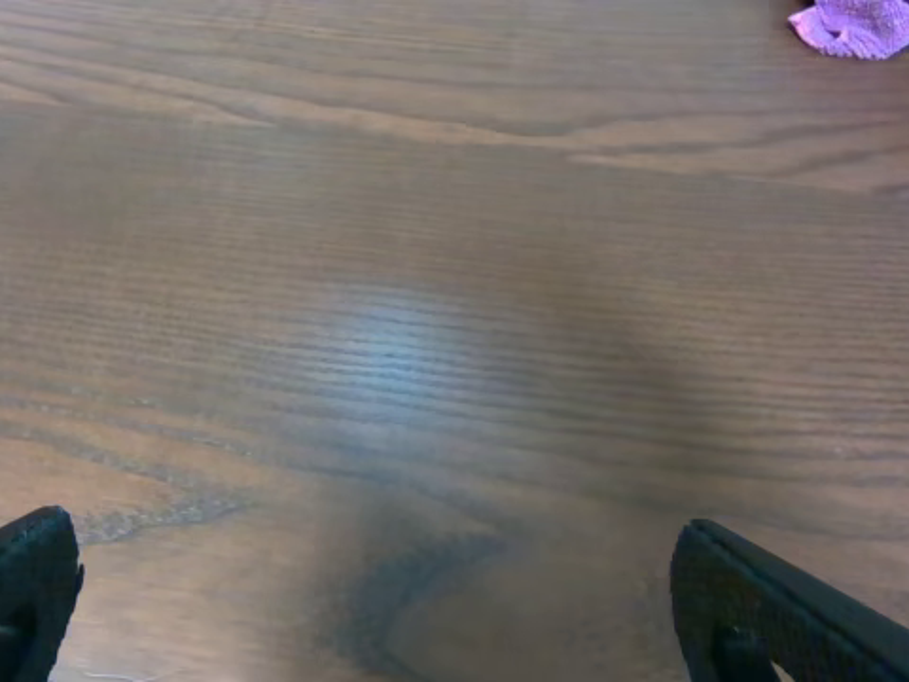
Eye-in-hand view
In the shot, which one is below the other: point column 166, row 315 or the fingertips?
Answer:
In the shot, the fingertips are below point column 166, row 315.
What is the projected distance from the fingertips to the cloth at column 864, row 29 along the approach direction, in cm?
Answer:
About 30.2 centimetres, forward only.
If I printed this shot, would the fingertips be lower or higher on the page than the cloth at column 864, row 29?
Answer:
The fingertips are lower in the shot.
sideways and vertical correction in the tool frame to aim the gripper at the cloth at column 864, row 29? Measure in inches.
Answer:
The sideways and vertical offset from the gripper's axis to the cloth at column 864, row 29 is 10.5 inches to the right and 3.4 inches up.
